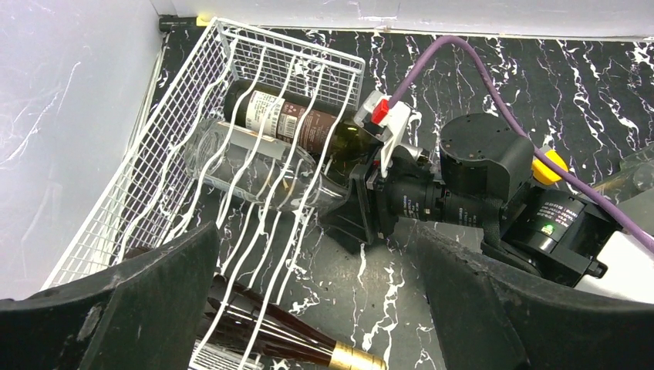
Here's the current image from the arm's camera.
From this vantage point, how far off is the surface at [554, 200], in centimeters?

28.1 cm.

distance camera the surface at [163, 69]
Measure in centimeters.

57.7 cm.

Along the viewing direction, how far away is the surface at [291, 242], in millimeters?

466 mm.

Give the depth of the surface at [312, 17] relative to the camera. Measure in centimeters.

60.7 cm.

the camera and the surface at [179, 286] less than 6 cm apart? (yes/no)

No.

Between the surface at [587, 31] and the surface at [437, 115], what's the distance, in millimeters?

348 mm.

